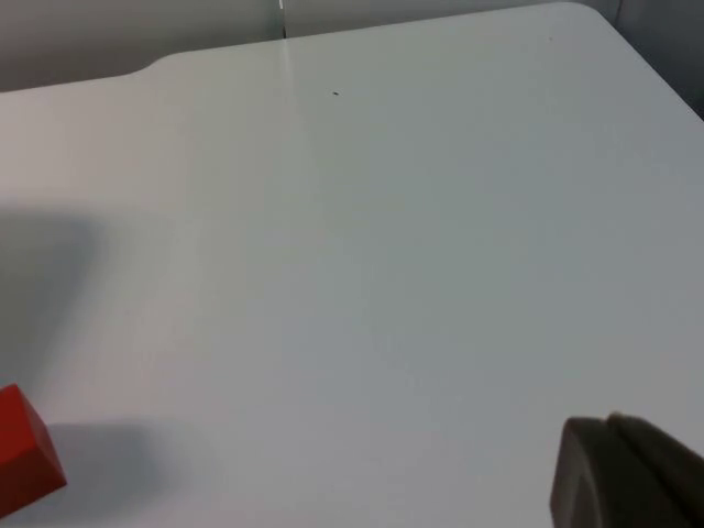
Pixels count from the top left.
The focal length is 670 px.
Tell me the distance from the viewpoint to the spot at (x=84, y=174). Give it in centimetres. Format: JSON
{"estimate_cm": 59.5}
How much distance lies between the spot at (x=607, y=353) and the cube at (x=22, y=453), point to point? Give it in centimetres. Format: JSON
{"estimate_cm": 36.8}
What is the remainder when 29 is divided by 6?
The remainder is 5.
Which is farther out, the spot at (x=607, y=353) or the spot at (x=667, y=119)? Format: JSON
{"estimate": "spot at (x=667, y=119)"}
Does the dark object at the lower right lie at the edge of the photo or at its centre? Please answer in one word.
Edge
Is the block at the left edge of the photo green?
No, it is red.
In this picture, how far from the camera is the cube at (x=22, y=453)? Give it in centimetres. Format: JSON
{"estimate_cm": 36.7}
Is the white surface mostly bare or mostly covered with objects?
It is mostly bare.
